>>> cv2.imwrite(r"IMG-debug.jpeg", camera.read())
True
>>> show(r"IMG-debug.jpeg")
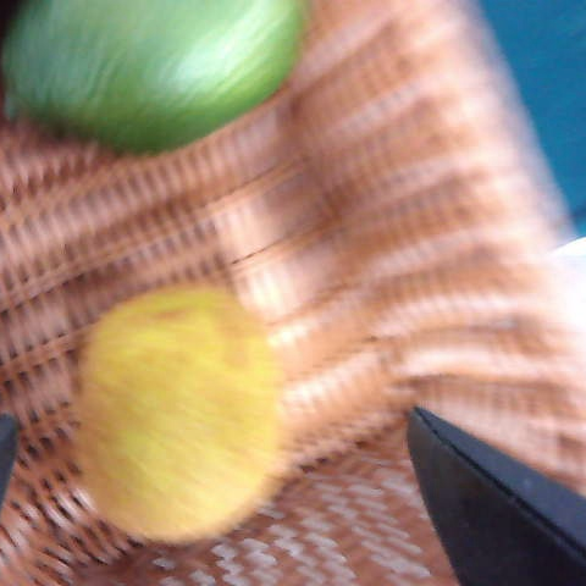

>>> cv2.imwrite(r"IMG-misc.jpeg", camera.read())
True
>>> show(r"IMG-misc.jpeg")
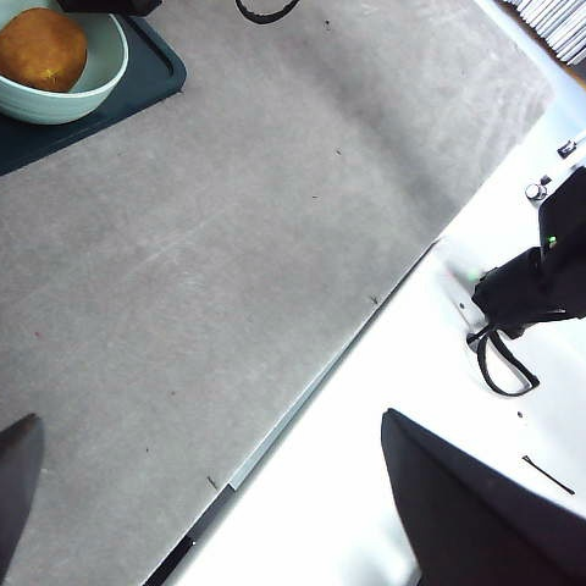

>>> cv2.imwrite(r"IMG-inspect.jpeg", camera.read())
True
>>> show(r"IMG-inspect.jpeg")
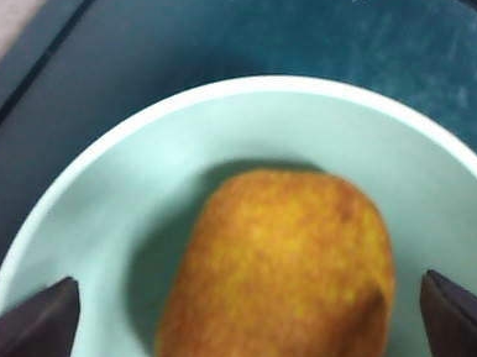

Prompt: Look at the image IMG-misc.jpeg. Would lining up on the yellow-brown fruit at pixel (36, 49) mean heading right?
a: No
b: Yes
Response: a

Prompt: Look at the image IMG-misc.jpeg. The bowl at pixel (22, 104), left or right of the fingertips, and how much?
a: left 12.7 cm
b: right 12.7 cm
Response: a

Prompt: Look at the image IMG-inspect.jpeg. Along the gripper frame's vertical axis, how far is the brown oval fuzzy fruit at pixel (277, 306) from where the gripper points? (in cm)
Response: Down 0.4 cm

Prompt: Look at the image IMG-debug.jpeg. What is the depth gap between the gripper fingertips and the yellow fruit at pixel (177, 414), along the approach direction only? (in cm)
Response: 1.2 cm

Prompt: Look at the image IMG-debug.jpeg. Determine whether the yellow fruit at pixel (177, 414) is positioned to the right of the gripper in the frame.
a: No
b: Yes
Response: a

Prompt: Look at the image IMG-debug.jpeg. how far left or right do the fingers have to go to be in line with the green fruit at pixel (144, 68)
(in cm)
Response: Left 1.8 cm

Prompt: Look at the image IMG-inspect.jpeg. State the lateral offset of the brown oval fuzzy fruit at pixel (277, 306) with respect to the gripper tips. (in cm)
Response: Right 0.4 cm

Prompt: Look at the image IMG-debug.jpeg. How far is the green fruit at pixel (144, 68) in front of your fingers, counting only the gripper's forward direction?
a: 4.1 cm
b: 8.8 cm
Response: a

